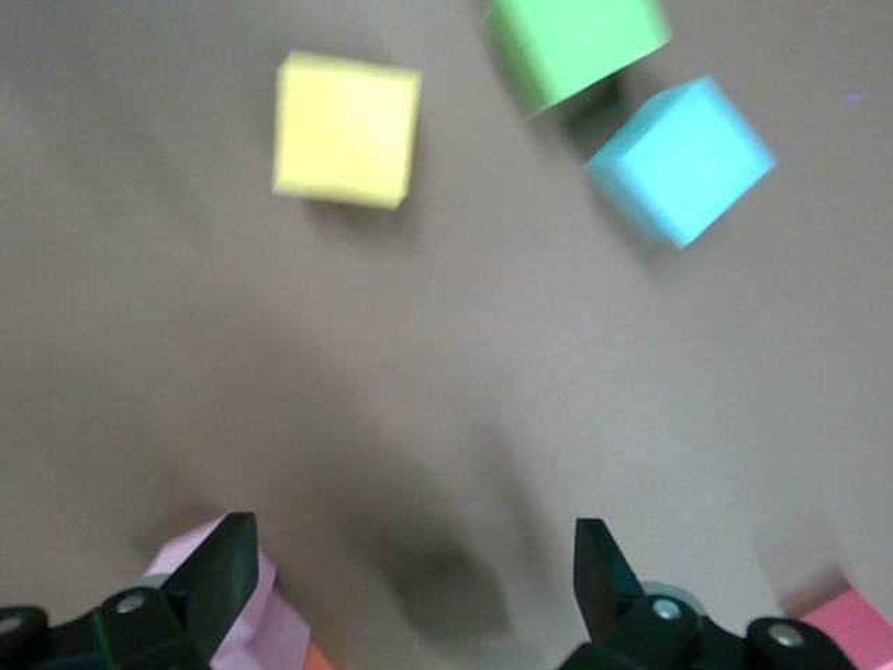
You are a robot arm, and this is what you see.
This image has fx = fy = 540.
Q: Estimate the sideways and vertical offset of the green block at (560, 45) from the gripper's line of sight. (Unit: centimetres)
A: That's 6.3 cm right and 19.5 cm up.
Q: The blue block at (687, 157) is to the right of the end effector, true?
A: yep
Q: How far vertically does the blue block at (687, 157) sit from the gripper's forward line, in the gripper's own frame, in centimetres?
A: About 14.7 cm up.
